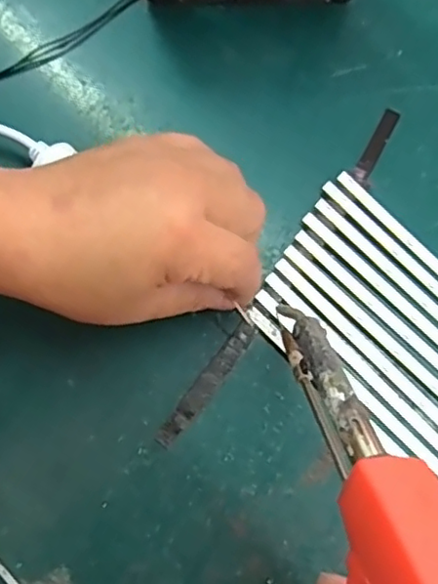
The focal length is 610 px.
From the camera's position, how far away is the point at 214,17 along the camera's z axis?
0.362 m

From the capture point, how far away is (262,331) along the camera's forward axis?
315mm

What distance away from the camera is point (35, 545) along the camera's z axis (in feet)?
0.955

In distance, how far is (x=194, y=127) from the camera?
13.56 inches

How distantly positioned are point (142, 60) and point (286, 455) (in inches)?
9.16

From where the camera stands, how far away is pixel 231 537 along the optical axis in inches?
11.56

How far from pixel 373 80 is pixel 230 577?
27.8 cm

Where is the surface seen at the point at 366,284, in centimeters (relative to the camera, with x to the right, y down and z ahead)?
(7.7, -0.3, 32.3)

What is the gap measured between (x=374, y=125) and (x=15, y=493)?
0.275m

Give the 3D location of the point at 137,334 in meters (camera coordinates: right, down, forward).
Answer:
(-0.043, 0.022, 0.315)

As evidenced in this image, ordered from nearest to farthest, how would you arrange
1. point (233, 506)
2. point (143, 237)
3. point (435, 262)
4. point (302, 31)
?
point (143, 237)
point (233, 506)
point (435, 262)
point (302, 31)

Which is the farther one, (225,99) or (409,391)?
(225,99)

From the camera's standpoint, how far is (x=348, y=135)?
0.345m

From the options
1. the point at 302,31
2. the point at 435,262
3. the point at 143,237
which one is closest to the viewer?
the point at 143,237

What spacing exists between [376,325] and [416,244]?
0.165 feet

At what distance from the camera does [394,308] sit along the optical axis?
320 millimetres

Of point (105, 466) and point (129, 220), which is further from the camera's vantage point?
point (105, 466)

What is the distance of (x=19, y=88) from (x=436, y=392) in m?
0.283

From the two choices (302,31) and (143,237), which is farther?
(302,31)

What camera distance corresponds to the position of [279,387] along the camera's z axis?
31.2cm

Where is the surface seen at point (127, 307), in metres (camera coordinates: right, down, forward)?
(-0.039, 0.007, 0.254)

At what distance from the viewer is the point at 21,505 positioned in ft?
0.972

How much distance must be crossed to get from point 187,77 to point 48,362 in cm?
17.8
